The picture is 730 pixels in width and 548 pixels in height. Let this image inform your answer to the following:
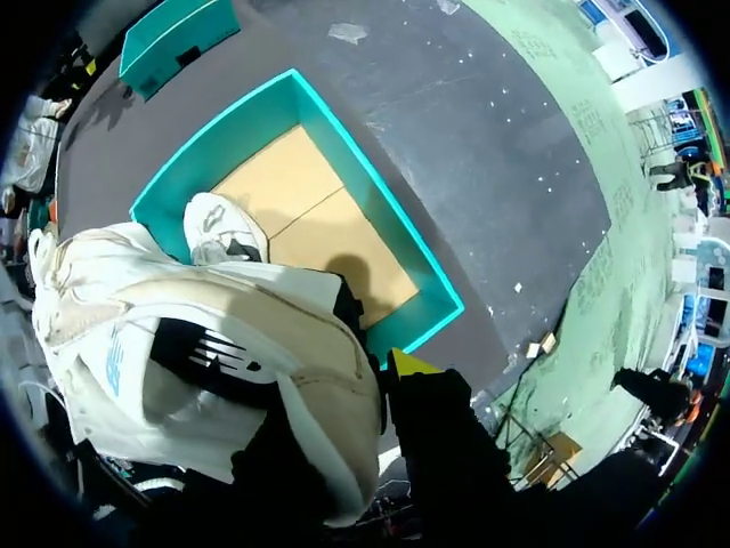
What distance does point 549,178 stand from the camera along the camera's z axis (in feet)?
4.12

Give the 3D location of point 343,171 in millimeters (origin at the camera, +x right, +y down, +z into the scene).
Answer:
(-37, -128, 323)

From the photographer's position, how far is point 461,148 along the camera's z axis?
3.855ft

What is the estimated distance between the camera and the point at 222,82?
1.095 ft

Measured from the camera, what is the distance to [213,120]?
21.7cm

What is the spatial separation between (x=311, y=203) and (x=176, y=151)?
33.2 cm

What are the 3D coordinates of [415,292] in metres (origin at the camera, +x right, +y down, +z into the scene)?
(0.075, 0.049, 0.394)

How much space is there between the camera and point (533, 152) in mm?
1232

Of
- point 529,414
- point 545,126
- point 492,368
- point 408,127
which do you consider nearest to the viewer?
point 492,368

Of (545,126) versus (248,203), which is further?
(545,126)

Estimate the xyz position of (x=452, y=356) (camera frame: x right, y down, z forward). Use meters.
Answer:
(0.156, 0.178, 0.419)

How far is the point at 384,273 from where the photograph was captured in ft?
1.27

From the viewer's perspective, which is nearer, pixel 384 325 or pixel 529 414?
pixel 384 325

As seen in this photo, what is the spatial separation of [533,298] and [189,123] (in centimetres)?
178.7

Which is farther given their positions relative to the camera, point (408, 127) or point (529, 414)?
point (529, 414)

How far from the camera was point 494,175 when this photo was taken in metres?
1.21

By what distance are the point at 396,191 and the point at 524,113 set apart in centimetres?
162.1

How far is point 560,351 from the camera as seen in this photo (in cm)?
131.8

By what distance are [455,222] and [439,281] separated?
1030mm

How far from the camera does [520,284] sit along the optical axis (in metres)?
1.27

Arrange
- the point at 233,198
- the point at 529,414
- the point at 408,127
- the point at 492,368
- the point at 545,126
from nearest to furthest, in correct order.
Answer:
the point at 233,198, the point at 492,368, the point at 408,127, the point at 545,126, the point at 529,414

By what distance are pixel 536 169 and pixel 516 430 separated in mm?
1896

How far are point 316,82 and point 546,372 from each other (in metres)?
2.07
